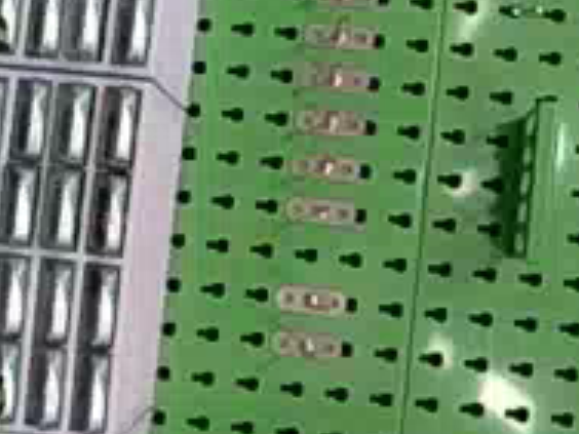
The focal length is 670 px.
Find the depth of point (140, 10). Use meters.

0.610 m

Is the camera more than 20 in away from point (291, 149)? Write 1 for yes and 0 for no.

1

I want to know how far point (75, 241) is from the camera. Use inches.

23.7 in

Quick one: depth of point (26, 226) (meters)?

0.602 m

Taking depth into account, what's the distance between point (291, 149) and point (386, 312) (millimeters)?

215 mm

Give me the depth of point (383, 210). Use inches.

29.4 in

